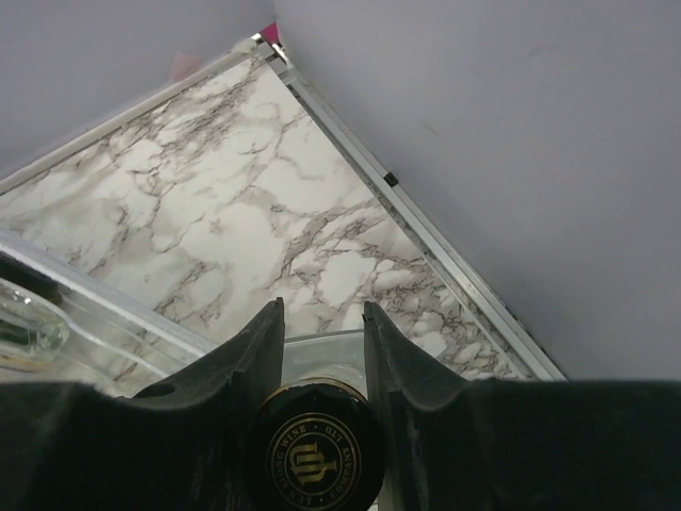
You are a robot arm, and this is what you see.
- Can you measure point (474, 220) to point (114, 94), in meters? Return JSON.
- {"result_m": 0.390}
- Between point (314, 315) and point (305, 467), how far is it, in meters? Return JSON.
- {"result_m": 0.284}
- Is point (114, 94) nearer to the point the photo was taken from than point (314, 315)? Return JSON.
- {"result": false}
- What's the length of the vector from point (16, 281) to point (555, 39), in meters? Return JSON.
- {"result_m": 0.336}
- What's the distance from my viewpoint to point (89, 268), in meters? Return JSON.
- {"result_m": 0.389}
